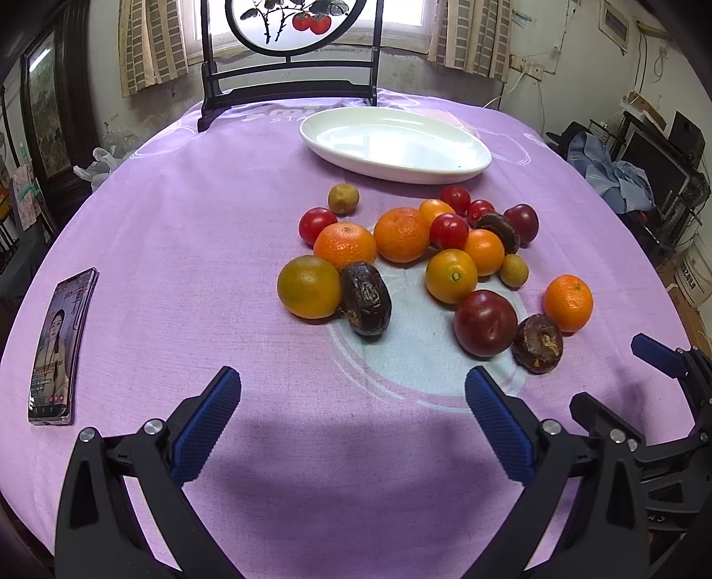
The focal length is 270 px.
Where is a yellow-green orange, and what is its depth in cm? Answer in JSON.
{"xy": [307, 284], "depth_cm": 15.4}
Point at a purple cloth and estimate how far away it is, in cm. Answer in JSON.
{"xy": [349, 463], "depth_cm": 12.2}
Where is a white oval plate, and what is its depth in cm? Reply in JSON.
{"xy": [374, 141], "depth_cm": 34.2}
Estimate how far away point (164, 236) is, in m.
0.216
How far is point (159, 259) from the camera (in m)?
0.199
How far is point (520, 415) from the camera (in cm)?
7.1
